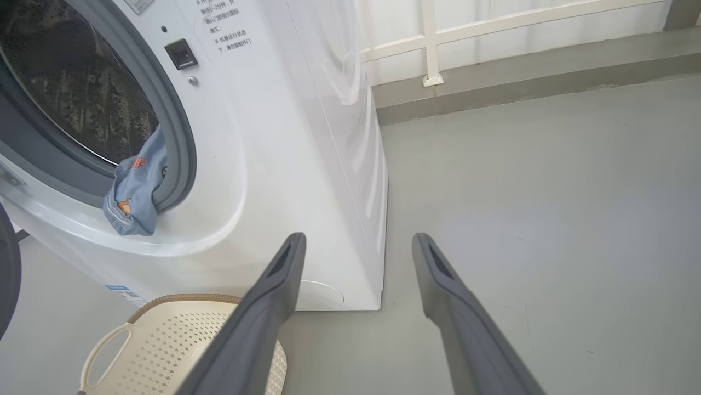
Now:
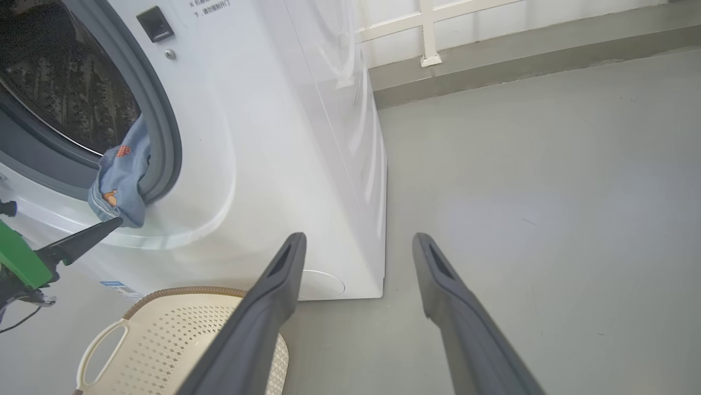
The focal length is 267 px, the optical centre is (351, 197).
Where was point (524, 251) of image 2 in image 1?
[518, 269]
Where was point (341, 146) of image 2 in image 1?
[345, 165]
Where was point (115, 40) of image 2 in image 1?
[143, 66]
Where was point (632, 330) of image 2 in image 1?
[620, 349]
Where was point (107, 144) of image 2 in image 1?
[120, 153]
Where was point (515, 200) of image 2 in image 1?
[510, 219]
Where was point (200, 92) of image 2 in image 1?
[218, 115]
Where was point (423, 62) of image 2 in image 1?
[425, 82]
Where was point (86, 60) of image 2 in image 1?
[104, 72]
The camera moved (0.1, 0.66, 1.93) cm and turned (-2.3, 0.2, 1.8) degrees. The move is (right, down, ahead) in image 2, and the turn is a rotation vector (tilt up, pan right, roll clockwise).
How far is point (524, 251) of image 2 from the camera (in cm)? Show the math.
Same point in image 1: (518, 269)
Lens distortion: small
With the camera's turn undone = (518, 269) rotated by (2.3, -0.2, -1.8) degrees = (517, 252)
Shift in x = 517 - 524 = -7 px, too small to triangulate
Estimated depth ≈ 42.1 cm
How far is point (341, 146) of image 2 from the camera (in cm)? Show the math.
Same point in image 1: (345, 165)
Lens distortion: small
With the camera's turn undone = (345, 165) rotated by (2.3, -0.2, -1.8) degrees = (343, 154)
Shift in y = 154 - 146 = 8 px, too small to triangulate
Estimated depth ≈ 30.0 cm
